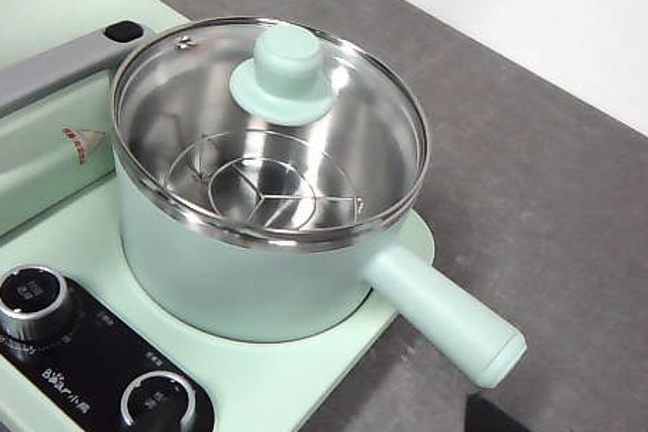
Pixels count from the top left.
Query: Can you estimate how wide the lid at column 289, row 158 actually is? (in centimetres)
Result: Probably around 10.5 centimetres.
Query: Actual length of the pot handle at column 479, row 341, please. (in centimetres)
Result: Around 8.0 centimetres, longest side.
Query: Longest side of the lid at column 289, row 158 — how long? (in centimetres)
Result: Best guess, 15.3 centimetres.
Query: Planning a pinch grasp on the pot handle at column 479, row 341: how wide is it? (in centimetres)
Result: 2.8 centimetres
